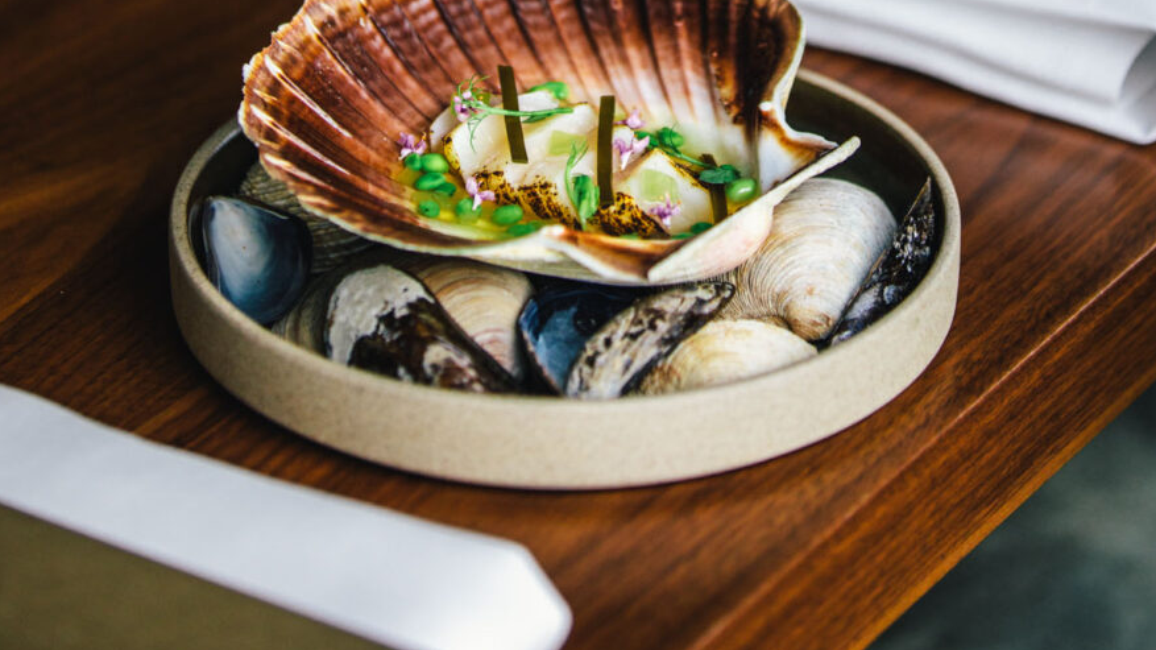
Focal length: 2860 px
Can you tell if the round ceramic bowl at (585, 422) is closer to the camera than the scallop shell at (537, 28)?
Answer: yes
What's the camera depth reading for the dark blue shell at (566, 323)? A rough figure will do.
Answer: roughly 0.59 metres
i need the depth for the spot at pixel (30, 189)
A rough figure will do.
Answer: roughly 0.69 metres
